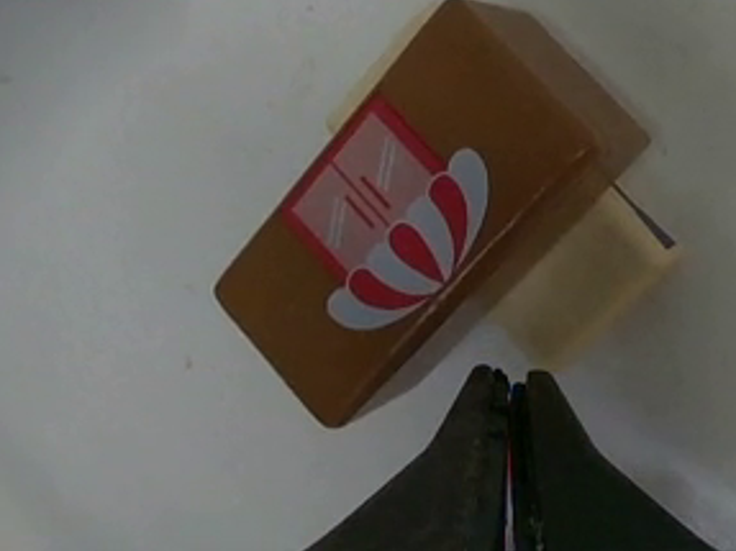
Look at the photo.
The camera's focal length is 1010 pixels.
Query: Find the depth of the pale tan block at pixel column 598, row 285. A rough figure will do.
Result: 6 inches.
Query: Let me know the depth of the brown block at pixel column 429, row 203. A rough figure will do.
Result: 6 inches.
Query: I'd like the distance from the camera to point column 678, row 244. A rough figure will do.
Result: 6 inches.
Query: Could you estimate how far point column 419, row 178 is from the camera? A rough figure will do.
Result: 6 inches.
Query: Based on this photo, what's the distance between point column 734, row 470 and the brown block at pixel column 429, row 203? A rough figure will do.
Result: 3 inches.
